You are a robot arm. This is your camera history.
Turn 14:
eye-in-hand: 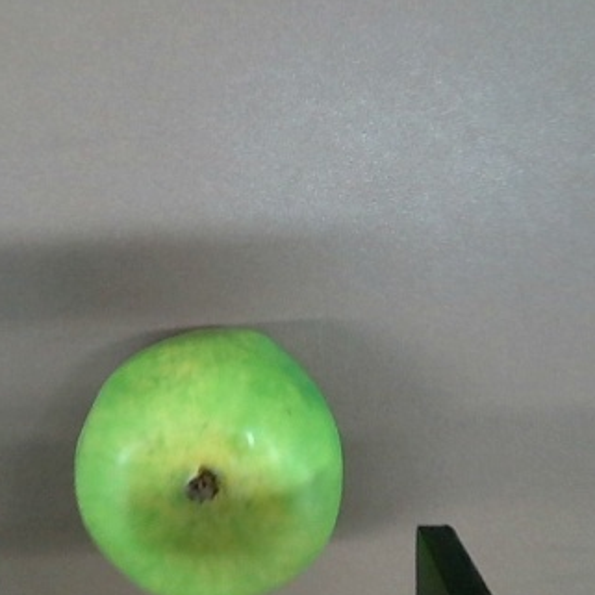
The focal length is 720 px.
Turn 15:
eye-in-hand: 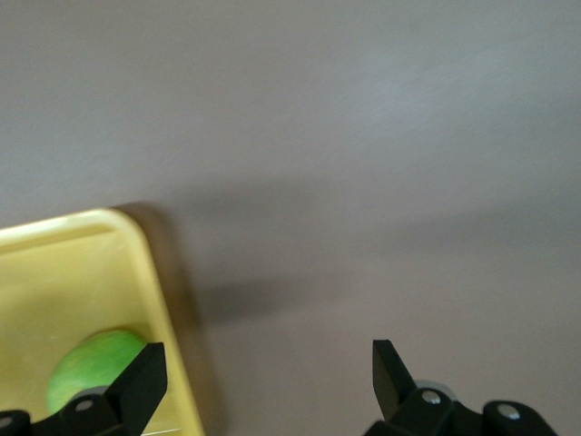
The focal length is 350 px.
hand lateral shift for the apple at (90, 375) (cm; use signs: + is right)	-14.9
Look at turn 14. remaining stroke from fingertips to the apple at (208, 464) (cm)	2.3
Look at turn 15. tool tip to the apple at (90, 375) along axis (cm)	10.5
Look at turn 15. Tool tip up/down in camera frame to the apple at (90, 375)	down
